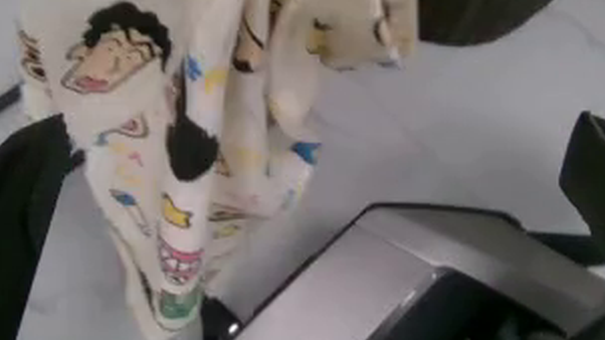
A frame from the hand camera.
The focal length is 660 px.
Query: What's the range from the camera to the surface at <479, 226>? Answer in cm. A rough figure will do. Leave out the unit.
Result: 71
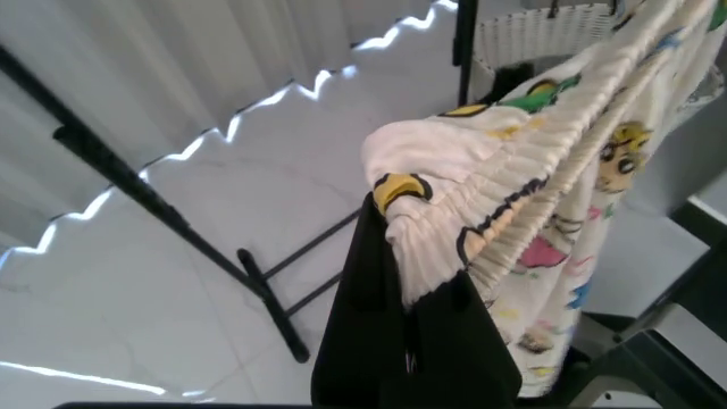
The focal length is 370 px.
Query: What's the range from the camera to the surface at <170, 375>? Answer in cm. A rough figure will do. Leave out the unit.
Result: 101
